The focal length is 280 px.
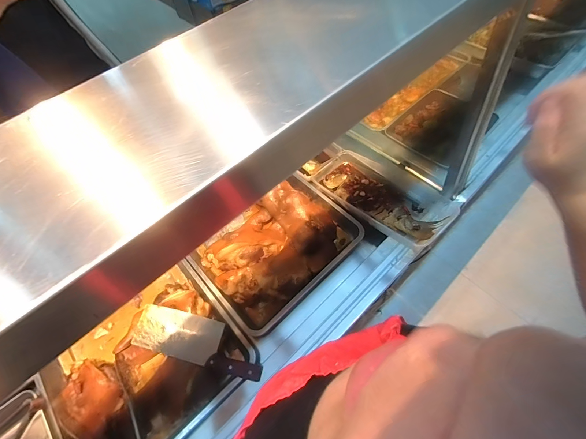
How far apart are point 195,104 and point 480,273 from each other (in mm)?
1491

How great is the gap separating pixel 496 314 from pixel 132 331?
59.47 inches

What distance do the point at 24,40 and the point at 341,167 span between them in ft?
3.217

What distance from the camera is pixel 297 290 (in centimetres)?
68.9

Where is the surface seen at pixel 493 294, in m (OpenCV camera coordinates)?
(0.951, 0.355, 1.338)

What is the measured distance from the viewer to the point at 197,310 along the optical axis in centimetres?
67.7

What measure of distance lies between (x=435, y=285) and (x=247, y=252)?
111.3cm

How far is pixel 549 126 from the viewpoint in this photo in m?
0.280

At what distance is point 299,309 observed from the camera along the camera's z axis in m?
0.719

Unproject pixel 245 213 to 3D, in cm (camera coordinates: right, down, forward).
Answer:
(-13.9, -1.7, 82.7)

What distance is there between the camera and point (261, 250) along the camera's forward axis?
2.425 feet

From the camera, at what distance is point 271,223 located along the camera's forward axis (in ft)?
2.698

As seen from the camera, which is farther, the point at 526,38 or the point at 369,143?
the point at 526,38

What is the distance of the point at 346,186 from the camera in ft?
2.526

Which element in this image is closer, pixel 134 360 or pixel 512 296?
pixel 134 360

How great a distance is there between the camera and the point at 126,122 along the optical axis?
304 millimetres

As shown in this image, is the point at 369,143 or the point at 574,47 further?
the point at 574,47

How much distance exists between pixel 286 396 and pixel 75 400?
1.877 feet

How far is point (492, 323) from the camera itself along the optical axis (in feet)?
4.415

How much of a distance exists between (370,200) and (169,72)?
1.798 ft

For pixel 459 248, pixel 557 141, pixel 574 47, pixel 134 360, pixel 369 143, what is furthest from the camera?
pixel 459 248

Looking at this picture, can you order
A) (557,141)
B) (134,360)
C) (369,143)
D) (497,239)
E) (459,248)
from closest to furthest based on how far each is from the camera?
(557,141) → (134,360) → (369,143) → (497,239) → (459,248)

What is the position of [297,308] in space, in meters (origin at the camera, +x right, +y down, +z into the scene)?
(0.013, 0.226, 0.719)
